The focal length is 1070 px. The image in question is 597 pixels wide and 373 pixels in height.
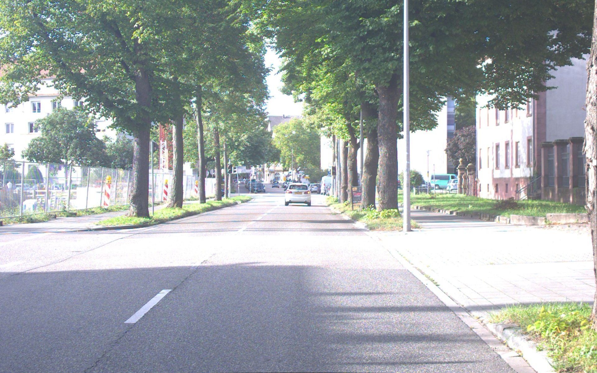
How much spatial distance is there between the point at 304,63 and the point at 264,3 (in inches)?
402

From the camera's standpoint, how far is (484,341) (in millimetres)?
9265

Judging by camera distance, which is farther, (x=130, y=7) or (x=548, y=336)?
(x=130, y=7)

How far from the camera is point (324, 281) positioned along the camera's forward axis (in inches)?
566

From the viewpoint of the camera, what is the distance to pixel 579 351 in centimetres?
776

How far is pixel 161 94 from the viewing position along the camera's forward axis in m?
37.4

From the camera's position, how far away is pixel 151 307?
11.7 meters

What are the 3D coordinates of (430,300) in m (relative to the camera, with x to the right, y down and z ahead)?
(1.53, 1.33, 12.10)

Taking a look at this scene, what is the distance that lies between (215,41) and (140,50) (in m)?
9.01

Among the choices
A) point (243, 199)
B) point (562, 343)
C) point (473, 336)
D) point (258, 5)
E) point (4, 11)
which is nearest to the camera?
point (562, 343)

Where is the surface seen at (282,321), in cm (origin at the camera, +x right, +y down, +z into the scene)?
(-14, 138, 1064)

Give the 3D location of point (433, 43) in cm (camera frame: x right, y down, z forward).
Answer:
(401, -407, 3127)

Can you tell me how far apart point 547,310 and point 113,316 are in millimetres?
4393

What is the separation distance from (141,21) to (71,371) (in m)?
27.8

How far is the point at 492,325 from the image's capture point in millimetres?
10441

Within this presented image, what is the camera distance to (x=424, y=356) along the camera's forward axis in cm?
870

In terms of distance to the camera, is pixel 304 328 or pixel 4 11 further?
pixel 4 11

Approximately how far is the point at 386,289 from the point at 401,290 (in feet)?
0.61

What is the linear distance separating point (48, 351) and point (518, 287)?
21.9ft

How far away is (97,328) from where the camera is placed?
10211 millimetres

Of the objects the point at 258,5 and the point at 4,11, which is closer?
the point at 4,11

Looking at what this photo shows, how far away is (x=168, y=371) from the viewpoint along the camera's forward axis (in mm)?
8048

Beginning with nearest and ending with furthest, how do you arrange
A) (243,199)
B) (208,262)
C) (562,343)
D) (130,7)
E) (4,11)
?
1. (562,343)
2. (208,262)
3. (130,7)
4. (4,11)
5. (243,199)
